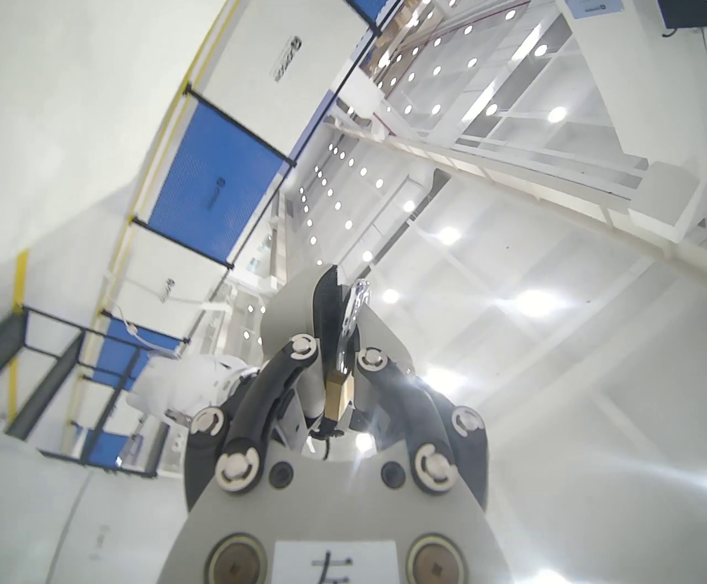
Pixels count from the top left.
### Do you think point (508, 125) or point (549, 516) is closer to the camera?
point (549, 516)

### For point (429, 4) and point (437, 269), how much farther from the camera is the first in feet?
5.7 feet

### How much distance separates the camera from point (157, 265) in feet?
10.4 feet

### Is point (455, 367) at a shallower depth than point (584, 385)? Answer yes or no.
no

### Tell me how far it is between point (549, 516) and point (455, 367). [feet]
11.3 feet

